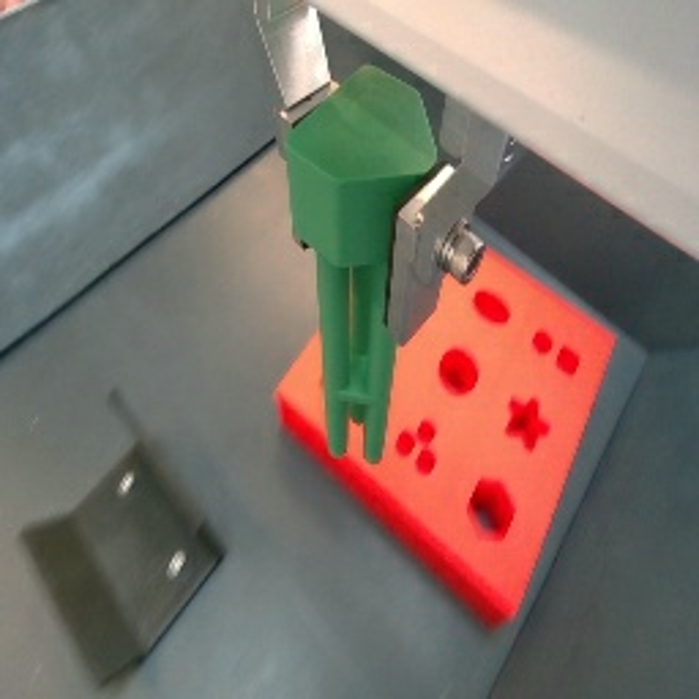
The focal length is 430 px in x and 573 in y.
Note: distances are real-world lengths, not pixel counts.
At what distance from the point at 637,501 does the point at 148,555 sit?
1.344 ft

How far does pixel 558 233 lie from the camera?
0.464m

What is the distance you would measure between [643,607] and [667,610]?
14mm

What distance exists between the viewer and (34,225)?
0.451 metres

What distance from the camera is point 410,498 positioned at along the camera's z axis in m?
0.336

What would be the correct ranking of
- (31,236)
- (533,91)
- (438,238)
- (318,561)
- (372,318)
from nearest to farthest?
(533,91) < (438,238) < (372,318) < (318,561) < (31,236)

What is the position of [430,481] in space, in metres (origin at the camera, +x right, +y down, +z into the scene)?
(0.071, 0.080, 0.342)

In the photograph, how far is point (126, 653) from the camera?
31.7cm

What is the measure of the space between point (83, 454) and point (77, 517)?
49 millimetres

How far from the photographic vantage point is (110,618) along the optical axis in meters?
0.329

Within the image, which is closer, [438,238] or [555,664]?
[438,238]

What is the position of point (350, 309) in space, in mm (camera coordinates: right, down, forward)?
(4, -12, 177)

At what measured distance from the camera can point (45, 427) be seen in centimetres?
41.0

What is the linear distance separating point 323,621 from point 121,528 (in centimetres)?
18.4

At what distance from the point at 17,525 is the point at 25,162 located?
28.0cm

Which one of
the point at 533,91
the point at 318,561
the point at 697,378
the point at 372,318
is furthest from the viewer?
the point at 697,378

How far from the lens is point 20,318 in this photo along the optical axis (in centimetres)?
44.6

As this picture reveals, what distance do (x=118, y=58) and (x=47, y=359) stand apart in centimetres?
26.8

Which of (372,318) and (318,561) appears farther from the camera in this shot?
(318,561)

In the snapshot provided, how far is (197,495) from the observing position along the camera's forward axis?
386 millimetres

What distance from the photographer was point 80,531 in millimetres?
363

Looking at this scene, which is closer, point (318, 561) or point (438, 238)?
point (438, 238)

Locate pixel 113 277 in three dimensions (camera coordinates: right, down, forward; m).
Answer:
(-0.263, -0.063, 0.488)
